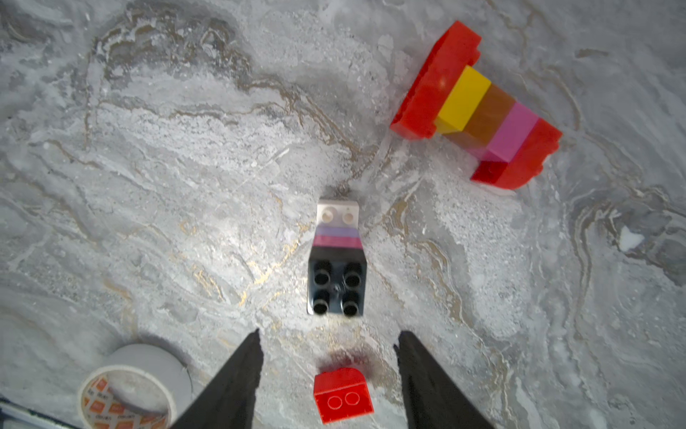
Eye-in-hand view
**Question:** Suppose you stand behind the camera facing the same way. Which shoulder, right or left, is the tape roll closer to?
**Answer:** left

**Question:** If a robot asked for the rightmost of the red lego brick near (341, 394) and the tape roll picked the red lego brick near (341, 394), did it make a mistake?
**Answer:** no

